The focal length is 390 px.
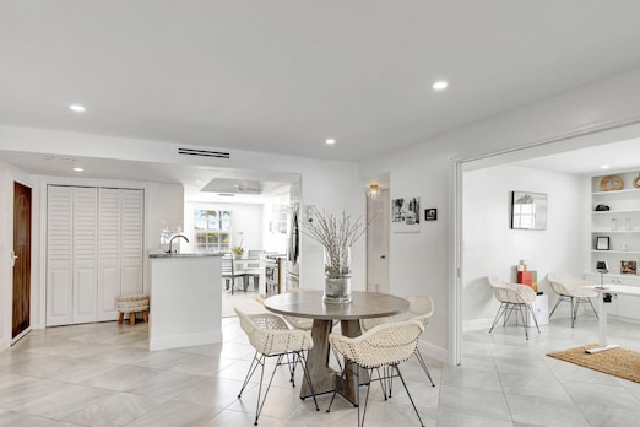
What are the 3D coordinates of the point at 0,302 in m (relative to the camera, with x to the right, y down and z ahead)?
(-3.56, 1.00, 4.37)

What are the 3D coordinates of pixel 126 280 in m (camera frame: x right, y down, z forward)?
(-2.94, 1.02, 5.92)

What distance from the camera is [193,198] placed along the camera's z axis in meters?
9.67

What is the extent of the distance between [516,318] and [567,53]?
4436 millimetres

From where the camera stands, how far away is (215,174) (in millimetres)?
5254

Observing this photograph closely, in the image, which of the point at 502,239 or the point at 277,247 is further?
the point at 277,247

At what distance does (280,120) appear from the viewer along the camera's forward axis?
12.0 ft

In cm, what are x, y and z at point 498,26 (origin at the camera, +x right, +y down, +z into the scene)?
(91, -95, 197)

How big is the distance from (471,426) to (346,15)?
2681mm

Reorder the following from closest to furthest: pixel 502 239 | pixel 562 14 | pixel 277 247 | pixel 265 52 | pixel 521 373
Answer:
pixel 562 14
pixel 265 52
pixel 521 373
pixel 502 239
pixel 277 247

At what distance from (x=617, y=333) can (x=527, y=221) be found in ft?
6.19

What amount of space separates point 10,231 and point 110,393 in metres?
2.67

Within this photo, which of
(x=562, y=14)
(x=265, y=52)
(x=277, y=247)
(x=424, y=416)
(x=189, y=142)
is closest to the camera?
(x=562, y=14)

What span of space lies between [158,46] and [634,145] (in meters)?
5.17

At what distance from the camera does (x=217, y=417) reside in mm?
2754

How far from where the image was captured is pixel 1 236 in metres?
4.38

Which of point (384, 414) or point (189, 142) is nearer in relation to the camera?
point (384, 414)

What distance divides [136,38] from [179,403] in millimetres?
2577

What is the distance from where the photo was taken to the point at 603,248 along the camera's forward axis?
249 inches

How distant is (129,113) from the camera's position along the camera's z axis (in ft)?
11.3

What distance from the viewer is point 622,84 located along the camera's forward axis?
2.49 m

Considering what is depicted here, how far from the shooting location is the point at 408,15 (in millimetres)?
1890

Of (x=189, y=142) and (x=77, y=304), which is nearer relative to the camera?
(x=189, y=142)
